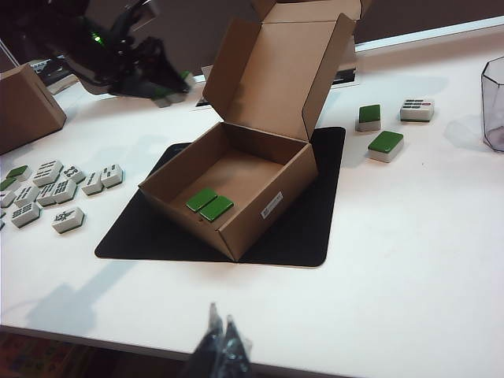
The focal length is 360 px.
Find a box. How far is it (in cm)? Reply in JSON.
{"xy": [30, 113], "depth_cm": 97.7}
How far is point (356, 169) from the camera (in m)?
0.53
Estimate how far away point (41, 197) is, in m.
0.71
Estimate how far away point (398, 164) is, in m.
0.51
